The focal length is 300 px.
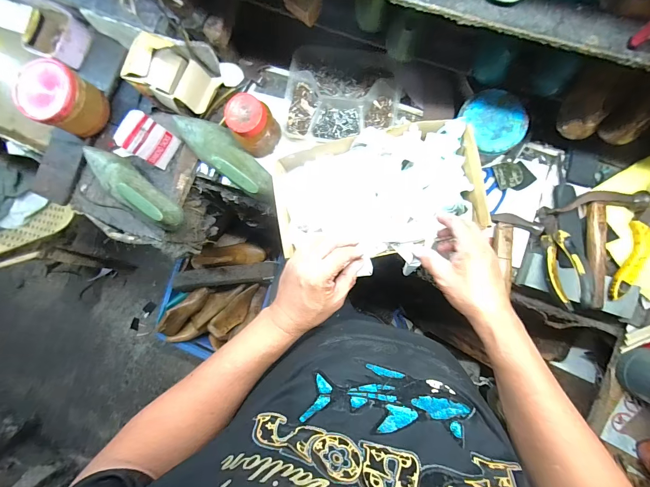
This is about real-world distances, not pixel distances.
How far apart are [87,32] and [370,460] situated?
919 mm

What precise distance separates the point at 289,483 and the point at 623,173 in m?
0.704

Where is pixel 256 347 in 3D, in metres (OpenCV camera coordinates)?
(-0.082, 0.126, 0.365)

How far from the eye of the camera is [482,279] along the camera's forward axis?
35.8cm

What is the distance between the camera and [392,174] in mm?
508

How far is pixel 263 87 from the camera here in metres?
0.631

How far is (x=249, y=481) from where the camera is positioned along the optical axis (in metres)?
0.189

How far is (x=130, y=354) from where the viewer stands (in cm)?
135.8

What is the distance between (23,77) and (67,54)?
115 mm

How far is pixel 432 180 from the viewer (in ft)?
1.646

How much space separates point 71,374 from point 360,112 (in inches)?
69.13

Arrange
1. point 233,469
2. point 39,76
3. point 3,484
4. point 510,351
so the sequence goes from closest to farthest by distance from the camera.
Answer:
1. point 233,469
2. point 510,351
3. point 39,76
4. point 3,484

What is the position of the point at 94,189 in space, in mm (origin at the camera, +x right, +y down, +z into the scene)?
(-501, -117, 655)

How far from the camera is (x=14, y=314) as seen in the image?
139.5cm

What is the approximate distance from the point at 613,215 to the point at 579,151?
0.417ft

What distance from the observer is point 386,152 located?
0.498 meters

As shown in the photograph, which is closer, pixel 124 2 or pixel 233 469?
pixel 233 469

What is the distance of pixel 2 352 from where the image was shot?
1370mm

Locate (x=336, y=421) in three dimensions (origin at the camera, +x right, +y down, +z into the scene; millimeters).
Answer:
(10, 148, 251)

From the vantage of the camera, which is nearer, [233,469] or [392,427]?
[233,469]

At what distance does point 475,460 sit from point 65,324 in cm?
179.5

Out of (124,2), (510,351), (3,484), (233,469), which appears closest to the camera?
(233,469)

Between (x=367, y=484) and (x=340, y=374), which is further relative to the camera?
(x=340, y=374)
